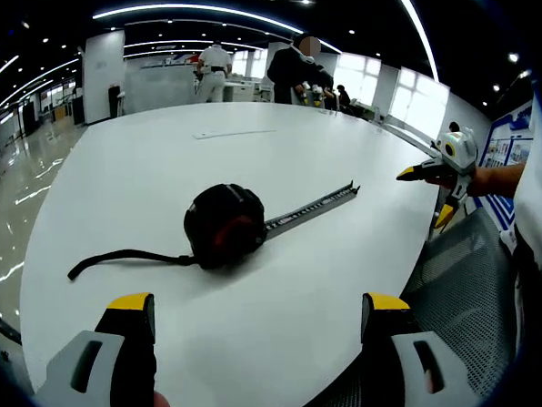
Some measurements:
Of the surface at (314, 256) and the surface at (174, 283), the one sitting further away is the surface at (314, 256).
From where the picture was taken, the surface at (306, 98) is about 57.0 in away.
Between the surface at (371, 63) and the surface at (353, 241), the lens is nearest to the surface at (353, 241).
